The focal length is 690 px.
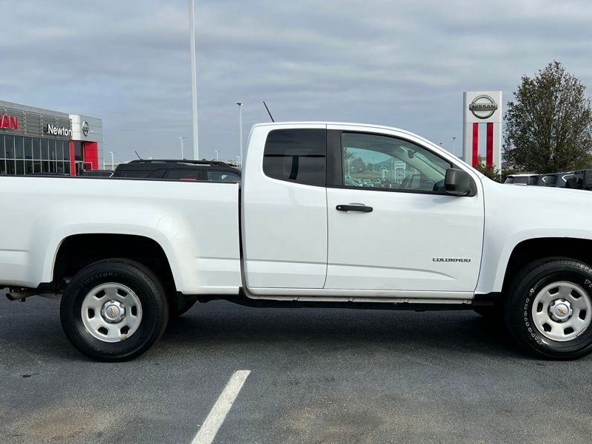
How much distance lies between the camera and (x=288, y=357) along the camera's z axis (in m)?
5.84

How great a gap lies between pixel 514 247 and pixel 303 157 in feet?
6.15

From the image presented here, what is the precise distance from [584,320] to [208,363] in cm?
313

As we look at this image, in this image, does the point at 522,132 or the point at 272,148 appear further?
the point at 522,132

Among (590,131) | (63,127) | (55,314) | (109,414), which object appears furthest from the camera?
(63,127)

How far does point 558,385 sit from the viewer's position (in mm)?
5043

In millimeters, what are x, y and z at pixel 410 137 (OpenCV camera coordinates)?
(971, -719, 5802)

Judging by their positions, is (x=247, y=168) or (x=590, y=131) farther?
(x=590, y=131)

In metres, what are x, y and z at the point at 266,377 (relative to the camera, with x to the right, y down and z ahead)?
(-0.23, 1.20, 5.28)

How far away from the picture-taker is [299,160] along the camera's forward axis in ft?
18.8

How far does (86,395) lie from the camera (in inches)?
193

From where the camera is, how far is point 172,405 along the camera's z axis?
15.3 ft

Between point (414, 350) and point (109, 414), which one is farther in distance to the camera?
point (414, 350)

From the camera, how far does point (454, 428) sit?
420 centimetres

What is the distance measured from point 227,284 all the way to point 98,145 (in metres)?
53.6

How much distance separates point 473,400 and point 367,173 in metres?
2.03

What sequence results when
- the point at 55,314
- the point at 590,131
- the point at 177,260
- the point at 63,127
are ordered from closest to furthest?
the point at 177,260 < the point at 55,314 < the point at 590,131 < the point at 63,127

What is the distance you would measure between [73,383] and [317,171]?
2533 mm

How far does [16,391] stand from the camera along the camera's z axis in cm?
499

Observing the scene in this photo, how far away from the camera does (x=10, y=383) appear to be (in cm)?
519

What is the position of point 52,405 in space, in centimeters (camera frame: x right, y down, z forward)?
(-166, 125, 469)

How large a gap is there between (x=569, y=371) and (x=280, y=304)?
2393mm

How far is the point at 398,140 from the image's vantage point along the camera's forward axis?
228 inches
